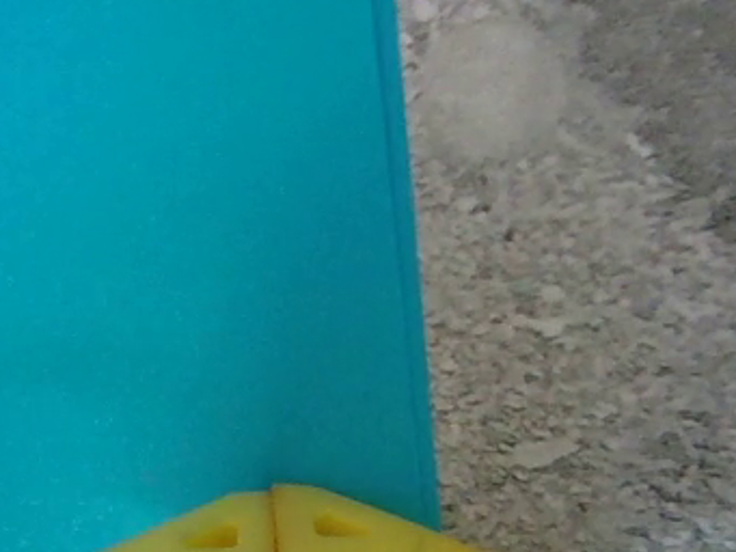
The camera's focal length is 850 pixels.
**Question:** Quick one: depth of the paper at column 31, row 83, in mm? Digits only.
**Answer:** 81

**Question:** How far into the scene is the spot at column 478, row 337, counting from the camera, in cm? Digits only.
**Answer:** 8.1

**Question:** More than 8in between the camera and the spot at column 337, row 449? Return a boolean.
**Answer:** false

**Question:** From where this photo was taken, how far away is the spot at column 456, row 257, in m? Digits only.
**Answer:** 0.078

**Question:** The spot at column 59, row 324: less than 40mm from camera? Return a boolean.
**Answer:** false

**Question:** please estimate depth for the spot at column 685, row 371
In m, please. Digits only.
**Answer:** 0.076

